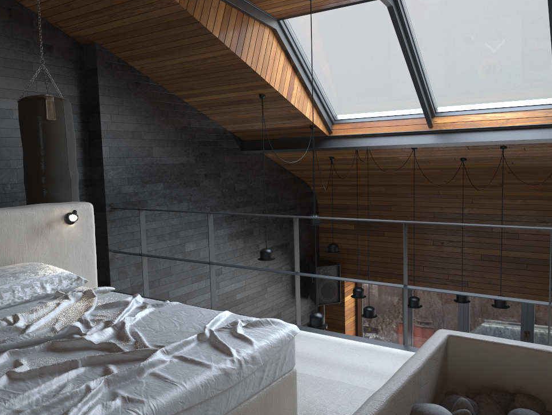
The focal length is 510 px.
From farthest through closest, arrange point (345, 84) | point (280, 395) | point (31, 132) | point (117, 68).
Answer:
point (345, 84) > point (117, 68) > point (31, 132) > point (280, 395)

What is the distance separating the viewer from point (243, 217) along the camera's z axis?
24.2 feet

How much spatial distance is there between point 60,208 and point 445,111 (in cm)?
429

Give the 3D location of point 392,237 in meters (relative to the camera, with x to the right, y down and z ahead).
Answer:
(1.96, 0.51, 8.51)

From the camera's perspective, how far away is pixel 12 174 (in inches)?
185

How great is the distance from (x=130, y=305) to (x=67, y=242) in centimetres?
120

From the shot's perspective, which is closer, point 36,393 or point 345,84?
point 36,393

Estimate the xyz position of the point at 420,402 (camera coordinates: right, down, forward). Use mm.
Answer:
(559, 751, 1951)

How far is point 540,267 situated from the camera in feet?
24.0

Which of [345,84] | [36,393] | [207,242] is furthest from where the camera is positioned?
[207,242]

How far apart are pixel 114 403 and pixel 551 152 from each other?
5739mm

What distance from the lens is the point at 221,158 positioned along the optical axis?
22.7ft

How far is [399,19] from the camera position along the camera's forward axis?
193 inches

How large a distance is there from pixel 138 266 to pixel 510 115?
4.41 meters

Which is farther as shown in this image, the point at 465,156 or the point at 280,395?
the point at 465,156

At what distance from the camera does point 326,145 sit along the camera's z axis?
6.58m

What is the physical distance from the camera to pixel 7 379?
1755mm

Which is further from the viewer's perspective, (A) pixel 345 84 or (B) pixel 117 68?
(A) pixel 345 84

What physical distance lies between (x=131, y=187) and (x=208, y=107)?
1472mm

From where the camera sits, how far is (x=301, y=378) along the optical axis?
107 inches

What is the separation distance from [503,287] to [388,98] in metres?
3.63

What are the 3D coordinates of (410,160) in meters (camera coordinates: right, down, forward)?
(1.83, -0.64, 6.87)

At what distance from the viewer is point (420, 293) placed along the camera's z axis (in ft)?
28.9
